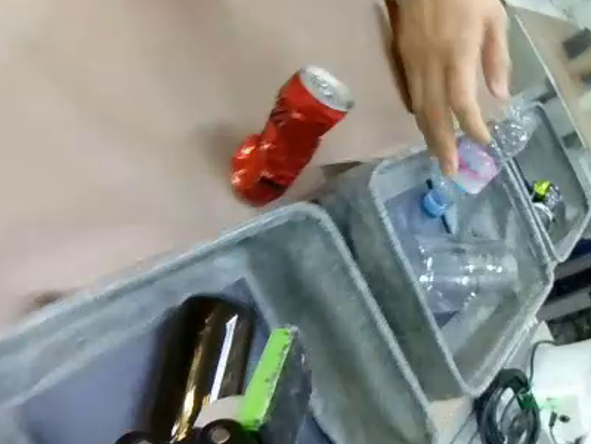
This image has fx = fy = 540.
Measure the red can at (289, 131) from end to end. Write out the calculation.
Real span: about 12.6 cm
Opposite edges: (241, 194), (332, 76)
Span in pixels = sqrt((332 - 241)^2 + (194 - 76)^2) = 149 px
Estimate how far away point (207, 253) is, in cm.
35.5
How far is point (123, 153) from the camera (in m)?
0.388
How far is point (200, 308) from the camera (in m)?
0.333
